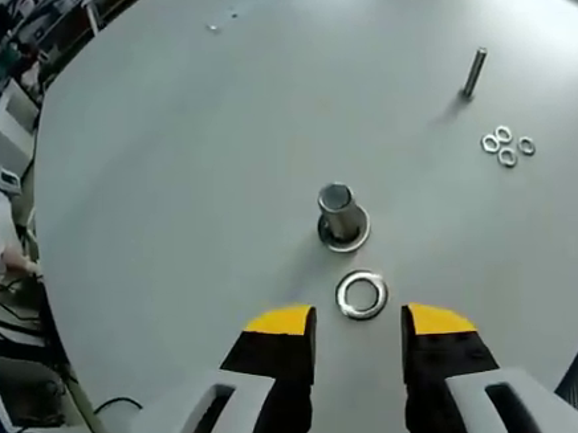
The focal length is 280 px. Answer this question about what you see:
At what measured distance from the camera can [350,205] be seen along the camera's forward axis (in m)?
0.15

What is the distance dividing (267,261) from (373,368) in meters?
0.11

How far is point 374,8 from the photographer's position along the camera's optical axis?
29.9 cm

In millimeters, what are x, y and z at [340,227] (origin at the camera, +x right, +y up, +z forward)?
(31, -7, 168)

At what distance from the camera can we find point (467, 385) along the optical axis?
0.166ft

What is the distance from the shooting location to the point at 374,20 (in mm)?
288

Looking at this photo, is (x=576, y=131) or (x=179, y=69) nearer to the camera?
(x=576, y=131)

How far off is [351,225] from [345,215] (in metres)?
0.02

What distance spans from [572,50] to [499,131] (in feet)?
0.90

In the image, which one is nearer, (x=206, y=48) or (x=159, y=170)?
(x=159, y=170)

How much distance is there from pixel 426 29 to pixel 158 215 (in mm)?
380

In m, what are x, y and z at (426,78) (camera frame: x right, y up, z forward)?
(0.137, 0.142, 0.238)

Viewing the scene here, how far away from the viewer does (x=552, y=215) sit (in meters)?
0.16

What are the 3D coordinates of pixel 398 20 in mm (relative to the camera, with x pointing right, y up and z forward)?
(131, 257, 280)

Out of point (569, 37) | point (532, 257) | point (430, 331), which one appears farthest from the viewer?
point (569, 37)

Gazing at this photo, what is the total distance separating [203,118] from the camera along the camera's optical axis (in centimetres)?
29.1

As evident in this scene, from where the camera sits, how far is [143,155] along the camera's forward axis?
0.30 m

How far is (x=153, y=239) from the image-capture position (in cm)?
25.5

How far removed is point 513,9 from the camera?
9.72 inches

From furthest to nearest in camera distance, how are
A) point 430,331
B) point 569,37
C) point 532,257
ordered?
point 569,37
point 532,257
point 430,331

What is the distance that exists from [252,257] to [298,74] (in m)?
0.20

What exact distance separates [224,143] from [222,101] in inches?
2.47
